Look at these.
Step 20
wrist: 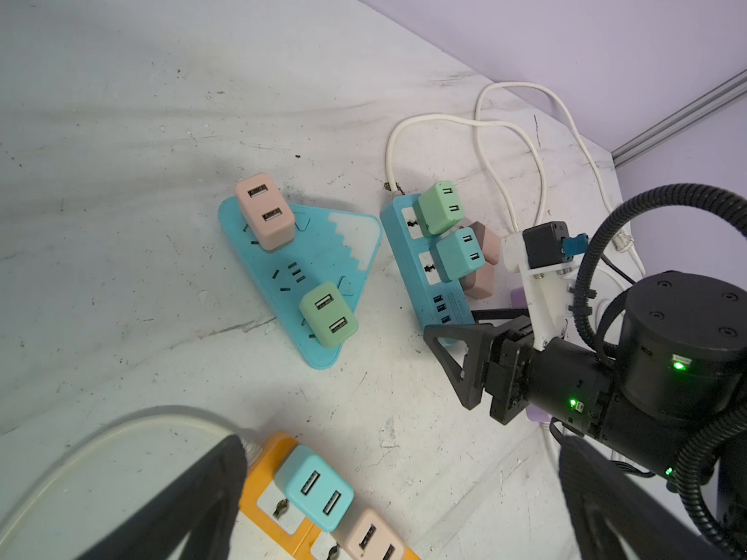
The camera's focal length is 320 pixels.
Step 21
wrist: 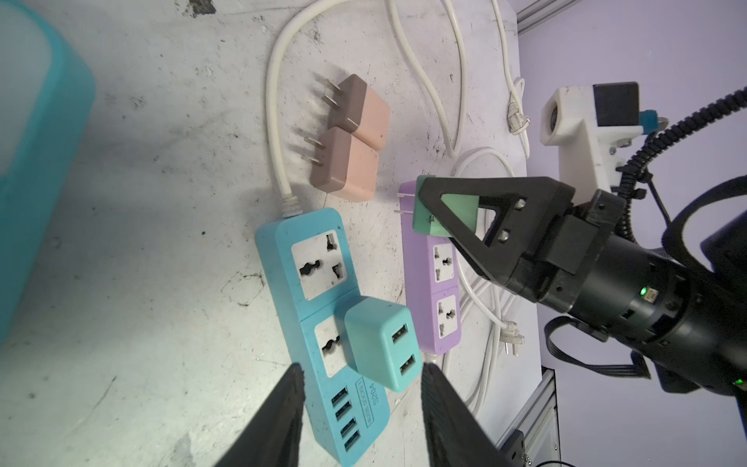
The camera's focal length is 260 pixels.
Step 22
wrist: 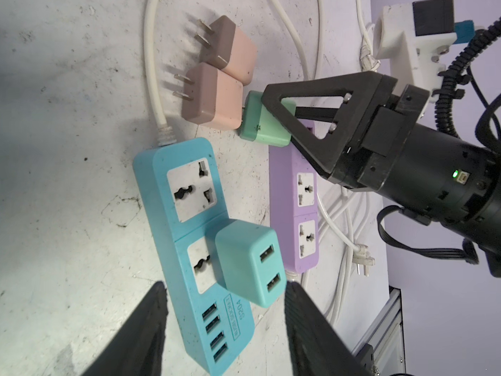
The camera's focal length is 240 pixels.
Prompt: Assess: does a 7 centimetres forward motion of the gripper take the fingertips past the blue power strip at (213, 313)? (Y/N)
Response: Y

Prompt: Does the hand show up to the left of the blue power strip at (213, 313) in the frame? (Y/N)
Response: N

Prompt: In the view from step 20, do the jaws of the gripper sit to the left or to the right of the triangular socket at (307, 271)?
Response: right

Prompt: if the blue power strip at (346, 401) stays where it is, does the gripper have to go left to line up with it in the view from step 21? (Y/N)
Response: Y

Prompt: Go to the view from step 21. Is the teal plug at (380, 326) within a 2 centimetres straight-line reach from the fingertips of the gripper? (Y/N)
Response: N

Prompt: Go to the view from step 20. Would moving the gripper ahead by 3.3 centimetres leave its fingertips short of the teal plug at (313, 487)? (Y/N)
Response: Y

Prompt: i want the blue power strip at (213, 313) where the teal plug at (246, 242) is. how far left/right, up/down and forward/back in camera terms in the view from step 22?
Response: 2.2 centimetres to the right, then 5.8 centimetres up, then 3.1 centimetres back

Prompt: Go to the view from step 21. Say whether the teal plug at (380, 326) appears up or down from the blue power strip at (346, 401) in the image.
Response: up

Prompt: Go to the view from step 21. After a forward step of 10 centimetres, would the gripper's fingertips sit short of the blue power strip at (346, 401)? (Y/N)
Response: N

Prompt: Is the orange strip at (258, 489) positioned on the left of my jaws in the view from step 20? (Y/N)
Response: Y

